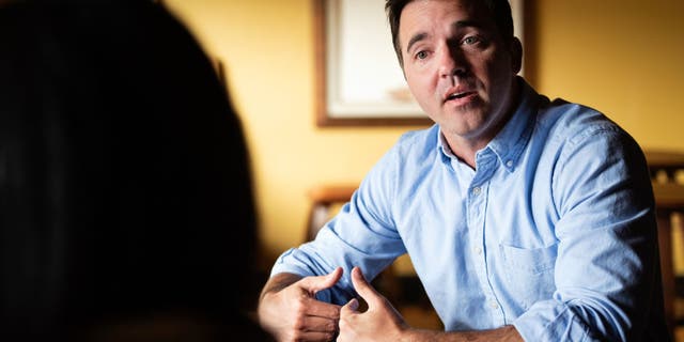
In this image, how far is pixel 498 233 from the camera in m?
1.25

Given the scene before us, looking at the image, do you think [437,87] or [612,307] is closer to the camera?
[612,307]

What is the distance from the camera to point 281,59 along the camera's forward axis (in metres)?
3.55

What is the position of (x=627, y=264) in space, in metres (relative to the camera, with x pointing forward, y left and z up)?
(1.00, -0.44, -0.14)

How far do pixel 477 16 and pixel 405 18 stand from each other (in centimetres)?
15

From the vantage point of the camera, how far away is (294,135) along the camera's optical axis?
3596 millimetres

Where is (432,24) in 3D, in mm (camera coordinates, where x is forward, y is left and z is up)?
(1309, -183, 297)

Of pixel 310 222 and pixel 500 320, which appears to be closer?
pixel 500 320

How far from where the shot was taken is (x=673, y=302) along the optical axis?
2.40m

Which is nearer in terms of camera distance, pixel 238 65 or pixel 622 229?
pixel 622 229

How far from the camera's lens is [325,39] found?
138 inches

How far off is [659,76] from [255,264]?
12.0 ft

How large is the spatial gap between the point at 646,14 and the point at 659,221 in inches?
67.3

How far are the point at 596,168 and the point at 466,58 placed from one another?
1.17ft

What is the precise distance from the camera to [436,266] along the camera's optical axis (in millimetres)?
1341

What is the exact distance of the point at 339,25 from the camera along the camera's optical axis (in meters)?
3.49

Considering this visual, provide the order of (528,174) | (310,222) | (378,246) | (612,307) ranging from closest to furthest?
(612,307) → (528,174) → (378,246) → (310,222)

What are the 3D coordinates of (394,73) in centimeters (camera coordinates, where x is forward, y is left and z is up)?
(352, -29, 53)

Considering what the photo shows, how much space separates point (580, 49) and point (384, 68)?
3.58ft

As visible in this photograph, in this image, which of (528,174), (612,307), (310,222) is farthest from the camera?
(310,222)

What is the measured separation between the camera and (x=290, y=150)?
361 centimetres

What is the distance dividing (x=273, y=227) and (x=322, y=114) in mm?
709

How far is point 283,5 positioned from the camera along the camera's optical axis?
3531 mm
